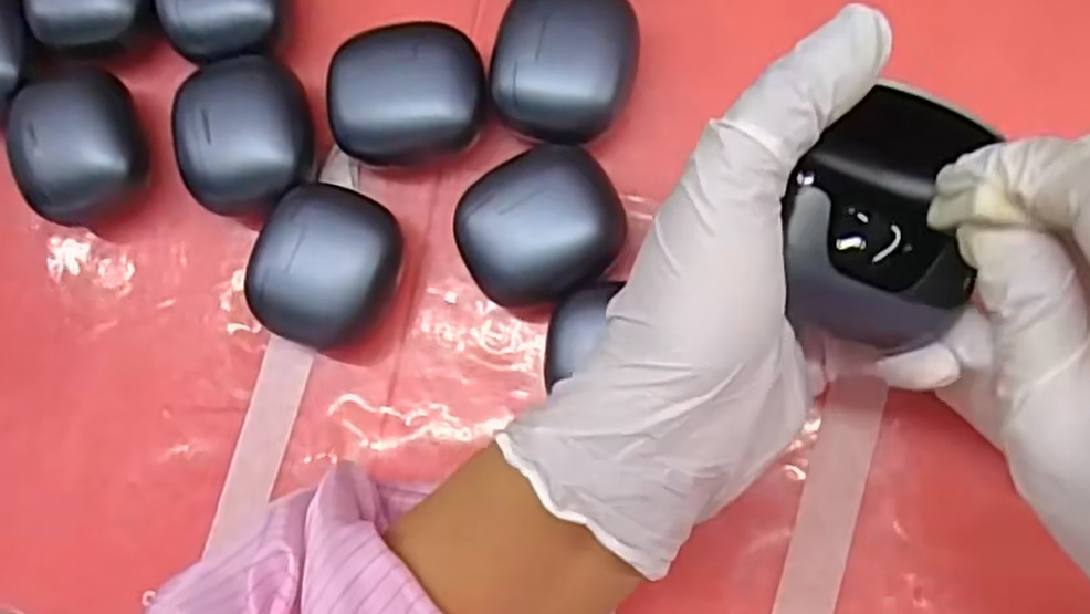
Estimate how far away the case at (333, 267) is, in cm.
31.0
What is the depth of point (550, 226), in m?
0.29
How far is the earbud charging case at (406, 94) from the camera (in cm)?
31.4
